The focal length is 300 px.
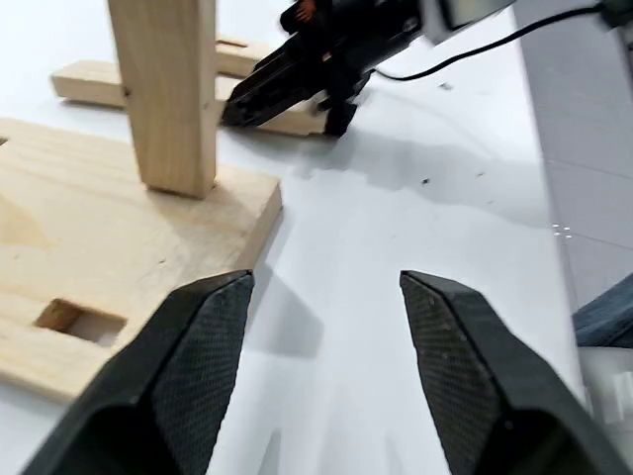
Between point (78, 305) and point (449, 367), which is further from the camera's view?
point (78, 305)

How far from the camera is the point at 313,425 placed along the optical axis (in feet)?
0.441

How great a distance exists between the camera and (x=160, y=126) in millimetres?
150

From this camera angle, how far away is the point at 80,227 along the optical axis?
15.4 cm

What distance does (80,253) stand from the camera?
14.5 centimetres

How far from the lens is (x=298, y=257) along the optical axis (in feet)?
0.610

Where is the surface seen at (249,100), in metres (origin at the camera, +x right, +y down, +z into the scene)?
(-0.056, -0.121, 0.230)

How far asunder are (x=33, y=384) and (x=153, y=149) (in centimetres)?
11.6

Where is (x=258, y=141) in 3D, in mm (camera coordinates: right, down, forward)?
(-53, -97, 245)

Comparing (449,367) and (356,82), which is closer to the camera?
(449,367)

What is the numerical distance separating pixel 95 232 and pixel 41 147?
0.278 ft

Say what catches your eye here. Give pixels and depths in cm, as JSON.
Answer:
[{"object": "seat board", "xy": [58, 228], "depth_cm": 15.2}]

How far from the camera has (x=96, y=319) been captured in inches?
5.65

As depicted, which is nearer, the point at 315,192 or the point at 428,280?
the point at 428,280

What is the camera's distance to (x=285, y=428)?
133 mm

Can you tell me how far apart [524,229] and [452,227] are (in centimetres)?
5.3

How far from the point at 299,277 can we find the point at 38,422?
131mm

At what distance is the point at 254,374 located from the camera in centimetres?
14.4
